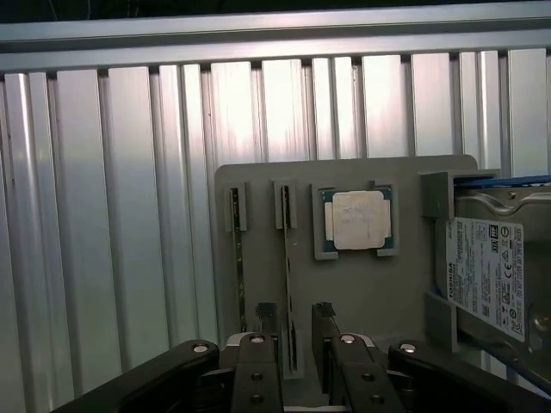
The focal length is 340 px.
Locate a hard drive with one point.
(491,275)
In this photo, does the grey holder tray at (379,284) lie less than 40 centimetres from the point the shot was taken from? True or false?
true
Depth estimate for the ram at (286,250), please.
25.5 centimetres
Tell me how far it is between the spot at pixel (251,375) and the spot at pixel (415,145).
23.9 centimetres
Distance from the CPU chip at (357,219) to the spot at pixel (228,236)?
9.9 centimetres
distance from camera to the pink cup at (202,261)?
I don't see any pink cup in this image.
